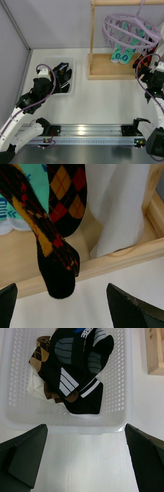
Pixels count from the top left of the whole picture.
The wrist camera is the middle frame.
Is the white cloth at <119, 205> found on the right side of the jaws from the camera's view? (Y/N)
Y

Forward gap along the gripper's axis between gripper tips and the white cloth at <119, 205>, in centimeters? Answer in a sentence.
The remaining forward travel before the fingers are even with the white cloth at <119, 205> is 6.8cm.

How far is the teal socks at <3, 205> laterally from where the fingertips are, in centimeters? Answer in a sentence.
Measured left/right from the fingertips, the teal socks at <3, 205> sits 13.3cm left.

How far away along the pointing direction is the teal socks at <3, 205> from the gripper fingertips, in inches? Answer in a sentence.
In the gripper's forward direction, the gap from the tips to the teal socks at <3, 205> measures 9.9in.

